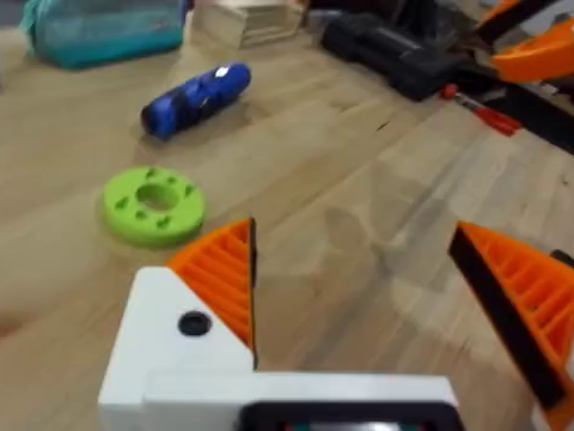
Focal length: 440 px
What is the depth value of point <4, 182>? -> 35.6 cm
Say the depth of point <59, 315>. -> 28.7 cm
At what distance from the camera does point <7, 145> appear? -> 39.0 cm
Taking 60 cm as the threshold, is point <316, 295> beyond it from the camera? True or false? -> False
